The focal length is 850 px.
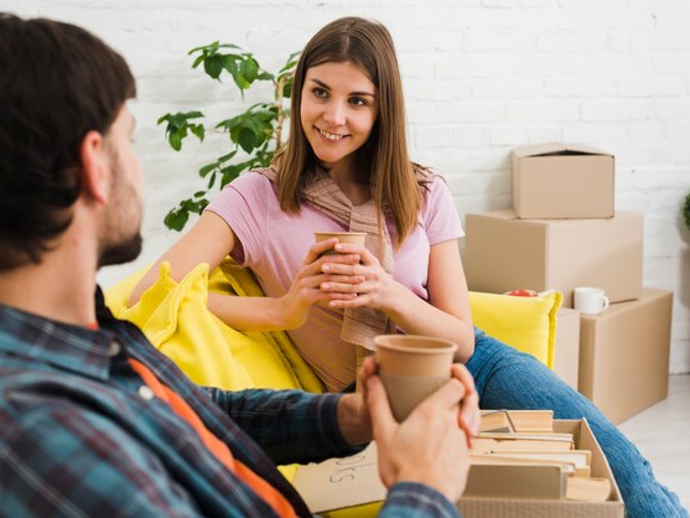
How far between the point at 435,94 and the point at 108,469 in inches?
115

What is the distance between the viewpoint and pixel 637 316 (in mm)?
3328

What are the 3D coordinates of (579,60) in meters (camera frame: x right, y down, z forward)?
(0.99, -0.84, 3.59)

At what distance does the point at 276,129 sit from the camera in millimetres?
3057

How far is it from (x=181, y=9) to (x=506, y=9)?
132 cm

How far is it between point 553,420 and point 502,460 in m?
0.28

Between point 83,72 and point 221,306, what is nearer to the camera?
point 83,72

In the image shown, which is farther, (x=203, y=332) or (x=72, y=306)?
(x=203, y=332)

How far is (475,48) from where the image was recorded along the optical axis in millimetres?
3501

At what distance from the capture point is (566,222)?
3.17 metres

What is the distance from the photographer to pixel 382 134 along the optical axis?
201 cm

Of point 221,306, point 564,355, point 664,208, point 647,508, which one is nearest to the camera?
point 647,508

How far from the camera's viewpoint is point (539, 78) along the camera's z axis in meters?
3.57

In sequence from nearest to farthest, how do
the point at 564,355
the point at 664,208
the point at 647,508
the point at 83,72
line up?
the point at 83,72
the point at 647,508
the point at 564,355
the point at 664,208

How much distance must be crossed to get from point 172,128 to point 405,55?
41.5 inches

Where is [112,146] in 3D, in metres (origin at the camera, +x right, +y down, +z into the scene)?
(-0.26, -0.12, 0.93)

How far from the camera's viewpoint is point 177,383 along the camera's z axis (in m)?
1.12

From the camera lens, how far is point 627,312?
327cm

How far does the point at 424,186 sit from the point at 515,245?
1.24 metres

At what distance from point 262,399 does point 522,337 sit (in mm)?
1198

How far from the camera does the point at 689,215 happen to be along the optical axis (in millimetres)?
3626

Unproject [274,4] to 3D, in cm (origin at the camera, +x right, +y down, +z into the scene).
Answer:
(-27, -98, 328)

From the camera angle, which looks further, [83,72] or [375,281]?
[375,281]
